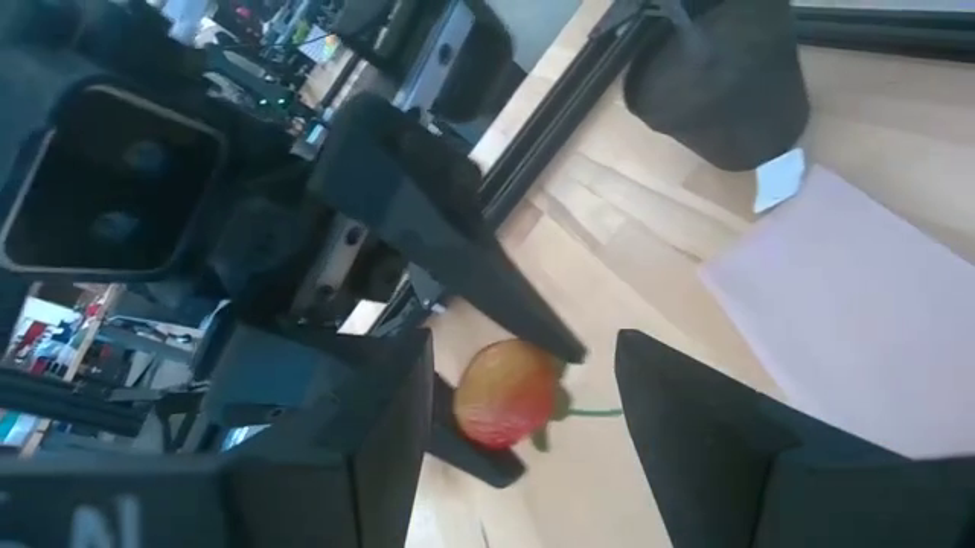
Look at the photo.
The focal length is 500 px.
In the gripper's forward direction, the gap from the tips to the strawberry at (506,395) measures 0.009 metres.
